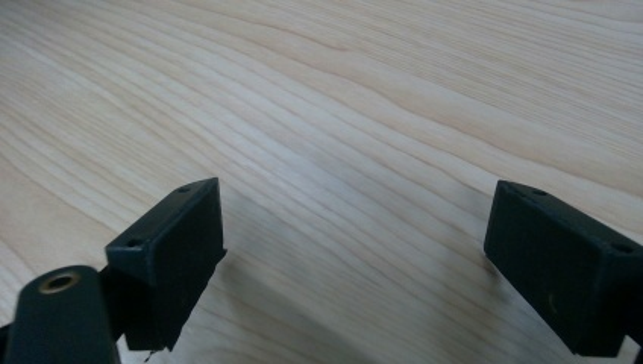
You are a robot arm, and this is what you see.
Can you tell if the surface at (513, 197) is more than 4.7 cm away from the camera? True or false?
True.
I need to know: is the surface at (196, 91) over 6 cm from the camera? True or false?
True.
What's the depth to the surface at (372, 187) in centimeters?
Approximately 11.5 cm.
